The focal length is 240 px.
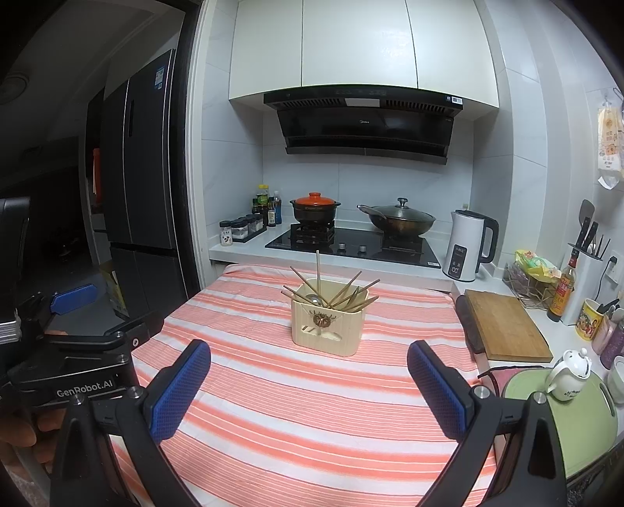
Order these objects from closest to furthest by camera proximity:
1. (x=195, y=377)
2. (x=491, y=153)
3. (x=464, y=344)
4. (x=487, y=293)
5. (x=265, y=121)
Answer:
(x=195, y=377), (x=464, y=344), (x=487, y=293), (x=491, y=153), (x=265, y=121)

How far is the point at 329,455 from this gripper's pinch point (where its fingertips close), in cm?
31.9

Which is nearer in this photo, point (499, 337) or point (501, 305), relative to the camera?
point (499, 337)

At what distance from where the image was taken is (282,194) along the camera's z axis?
4.739 ft

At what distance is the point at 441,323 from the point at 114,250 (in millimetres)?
1890

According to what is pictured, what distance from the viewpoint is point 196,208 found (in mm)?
917

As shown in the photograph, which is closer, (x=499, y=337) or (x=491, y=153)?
(x=499, y=337)

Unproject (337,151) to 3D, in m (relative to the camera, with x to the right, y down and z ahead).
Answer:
(0.162, -0.650, 1.194)

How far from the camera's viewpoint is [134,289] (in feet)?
4.352

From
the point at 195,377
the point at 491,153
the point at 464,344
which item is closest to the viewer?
the point at 195,377

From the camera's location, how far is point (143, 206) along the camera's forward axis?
1.022m

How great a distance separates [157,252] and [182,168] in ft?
1.653

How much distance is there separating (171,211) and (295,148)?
2.455 feet

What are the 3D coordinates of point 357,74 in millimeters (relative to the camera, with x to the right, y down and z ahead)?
(206, -816, 737)

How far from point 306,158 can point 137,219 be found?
1.044 metres

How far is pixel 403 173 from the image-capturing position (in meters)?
1.186

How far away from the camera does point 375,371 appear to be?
476 millimetres

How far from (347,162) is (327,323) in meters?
1.063

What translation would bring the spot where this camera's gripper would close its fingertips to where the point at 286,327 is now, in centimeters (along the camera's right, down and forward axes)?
(-5.7, 11.7, 49.9)

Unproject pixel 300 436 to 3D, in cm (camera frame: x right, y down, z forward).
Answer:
(-1.3, 28.5, 33.7)

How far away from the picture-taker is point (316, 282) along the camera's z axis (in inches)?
24.38

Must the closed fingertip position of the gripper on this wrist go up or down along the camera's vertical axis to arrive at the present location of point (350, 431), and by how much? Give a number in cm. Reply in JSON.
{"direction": "down", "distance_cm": 24.7}

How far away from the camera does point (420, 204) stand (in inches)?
48.04

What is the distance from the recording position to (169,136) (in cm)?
79.3

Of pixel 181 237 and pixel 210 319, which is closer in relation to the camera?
pixel 210 319

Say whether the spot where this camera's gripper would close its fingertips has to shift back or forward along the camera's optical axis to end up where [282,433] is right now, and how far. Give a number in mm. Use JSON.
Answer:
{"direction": "forward", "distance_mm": 214}

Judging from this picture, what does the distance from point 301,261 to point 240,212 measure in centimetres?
55.6
